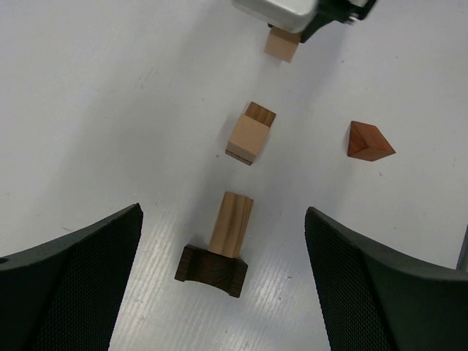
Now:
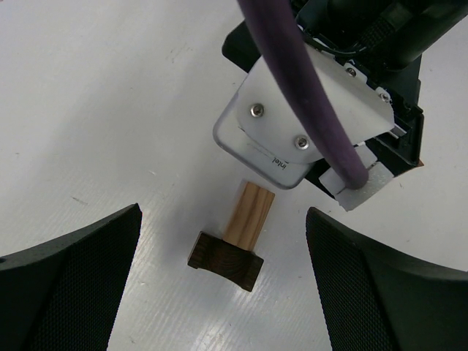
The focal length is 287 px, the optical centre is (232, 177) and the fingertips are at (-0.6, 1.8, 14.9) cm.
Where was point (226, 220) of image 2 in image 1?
[211, 231]
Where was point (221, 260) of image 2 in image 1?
[208, 270]
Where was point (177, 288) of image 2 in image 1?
[170, 303]
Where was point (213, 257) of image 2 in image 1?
[200, 268]
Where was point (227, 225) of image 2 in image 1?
[211, 236]
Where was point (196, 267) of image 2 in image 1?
[183, 280]
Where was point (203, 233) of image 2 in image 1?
[187, 247]
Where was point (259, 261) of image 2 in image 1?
[243, 266]
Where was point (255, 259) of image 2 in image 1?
[238, 265]
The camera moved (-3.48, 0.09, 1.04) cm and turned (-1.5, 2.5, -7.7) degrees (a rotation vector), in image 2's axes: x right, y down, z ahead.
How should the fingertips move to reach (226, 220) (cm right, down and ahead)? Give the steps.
Match in image 1: (211, 231)
Lens distortion: small
With the camera's turn undone = (211, 231) rotated by (1.5, -2.5, 7.7) degrees = (192, 219)
Parallax in x = 192 - 226 = -34 px
Pixels from centre = 192 - 232 = -40 px
Depth = (focal length * move right - pixels from centre * move ahead) / parallax = (287 * (-3.48) - (-40) * 1.04) / (-34) = (-998.76 - (-41.6)) / (-34) = -957.16 / (-34) = 28.2 cm
Right of the camera = (x - centre x) * depth / focal length = (226 - 232) * 28.2 / 287 = -0.6 cm
Down from the camera = (y - centre y) * depth / focal length = (220 - 177) * 28.2 / 287 = 4.2 cm
From the fingertips = (right, down, depth) - fingertips = (-0.6, 4.2, 28.2) - (-0.6, 1.8, 14.9) = (0.0, 2.4, 13.3) cm
If I closed now, would that point be between the fingertips? no
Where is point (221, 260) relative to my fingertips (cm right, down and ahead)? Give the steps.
Match in image 1: (208, 270)
Lens distortion: small
With the camera's turn undone = (208, 270) rotated by (1.5, -2.5, 7.7) degrees = (184, 257)
Parallax in x = 184 - 221 = -37 px
Pixels from centre = 184 - 232 = -48 px
Depth = (focal length * move right - pixels from centre * move ahead) / parallax = (287 * (-3.48) - (-48) * 1.04) / (-37) = (-998.76 - (-49.92)) / (-37) = -948.84 / (-37) = 25.6 cm
Right of the camera ~ -1.1 cm
Down from the camera ~ 7.5 cm
From the fingertips = (right, down, depth) - fingertips = (-1.1, 7.5, 25.6) - (-0.6, 1.8, 14.9) = (-0.5, 5.7, 10.7) cm
If I closed now, would that point be between the fingertips? no
